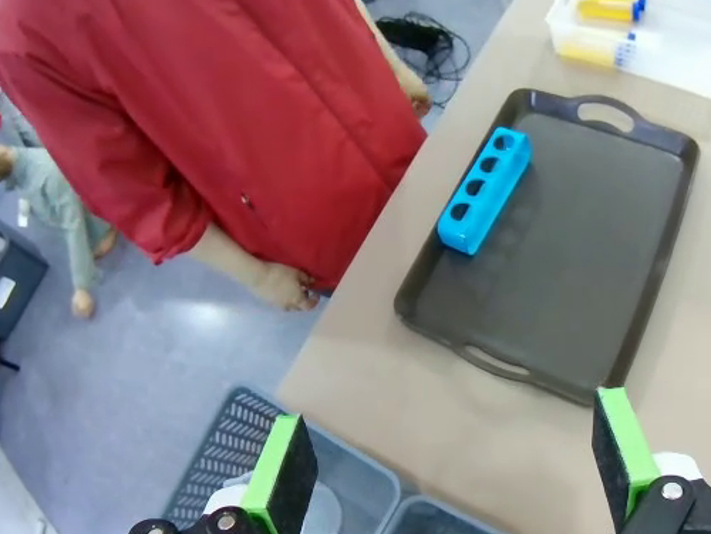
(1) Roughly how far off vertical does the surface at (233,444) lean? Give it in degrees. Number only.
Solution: 2
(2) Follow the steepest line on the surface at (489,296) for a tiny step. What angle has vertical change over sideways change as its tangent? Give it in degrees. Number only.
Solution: 1
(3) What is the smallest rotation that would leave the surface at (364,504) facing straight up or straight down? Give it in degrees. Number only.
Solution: 1
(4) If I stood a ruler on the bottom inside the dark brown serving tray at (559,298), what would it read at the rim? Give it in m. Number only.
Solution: 0.023
